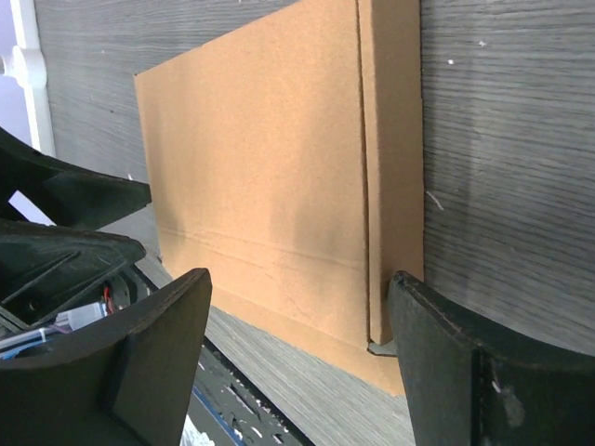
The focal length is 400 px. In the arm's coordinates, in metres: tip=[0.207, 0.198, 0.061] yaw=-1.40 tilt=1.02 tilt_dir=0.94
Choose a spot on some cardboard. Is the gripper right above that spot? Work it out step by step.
Cardboard: pixel (281, 111)
Spot straight below the gripper: (327, 267)
Error right in the image: about -0.025 m
Error up in the image: about 0.061 m
Image right, in the arm's axes = (cos(yaw), sin(yaw)) = (cos(-1.40), sin(-1.40)) = (0.170, -0.985)
Image up, in the arm's axes = (-sin(yaw), cos(yaw)) = (0.985, 0.170)
Move = error right * image right + error up * image up = -0.025 * (0.170, -0.985) + 0.061 * (0.985, 0.170) = (0.056, 0.035) m
Goal = tip + move = (0.207, 0.198) + (0.056, 0.035) = (0.263, 0.233) m
Length of the move = sqrt(0.056^2 + 0.035^2) = 0.066 m
Lined up (within 0.02 m)? 0.066 >= 0.02, so no
